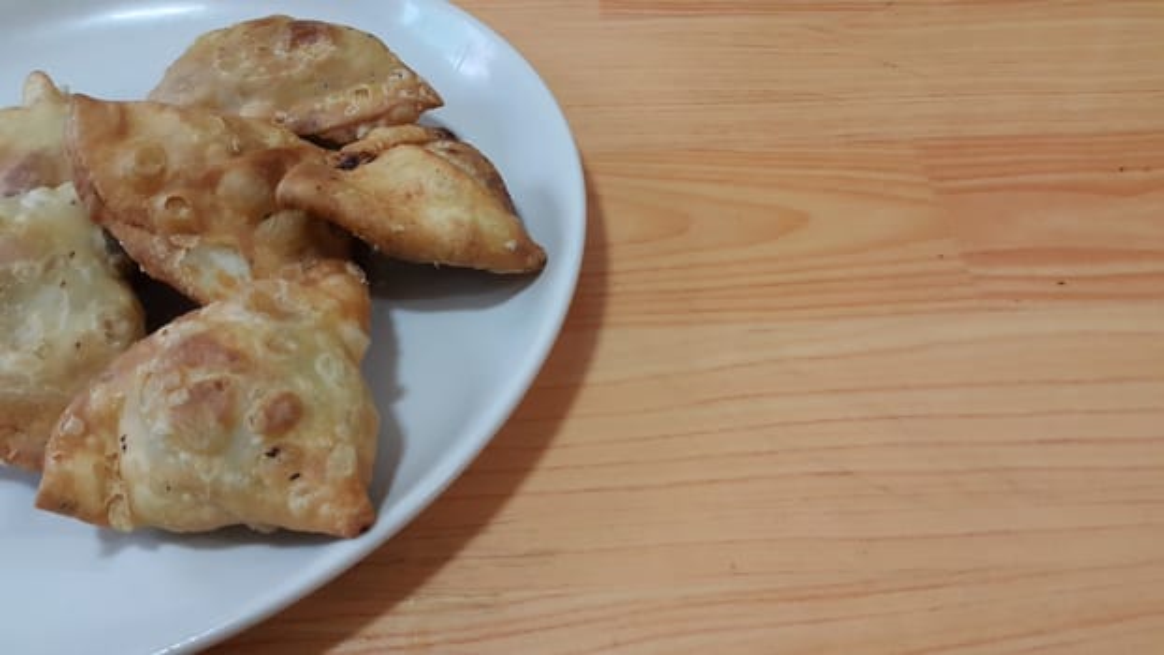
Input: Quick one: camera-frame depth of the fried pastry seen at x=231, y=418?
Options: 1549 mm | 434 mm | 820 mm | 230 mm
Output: 434 mm
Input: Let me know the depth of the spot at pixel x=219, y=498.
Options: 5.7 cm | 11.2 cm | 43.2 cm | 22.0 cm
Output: 43.2 cm
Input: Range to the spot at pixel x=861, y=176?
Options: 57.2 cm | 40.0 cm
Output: 57.2 cm
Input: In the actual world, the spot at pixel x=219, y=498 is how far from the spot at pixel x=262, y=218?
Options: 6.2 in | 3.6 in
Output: 3.6 in
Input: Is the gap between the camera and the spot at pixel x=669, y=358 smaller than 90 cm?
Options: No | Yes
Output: Yes
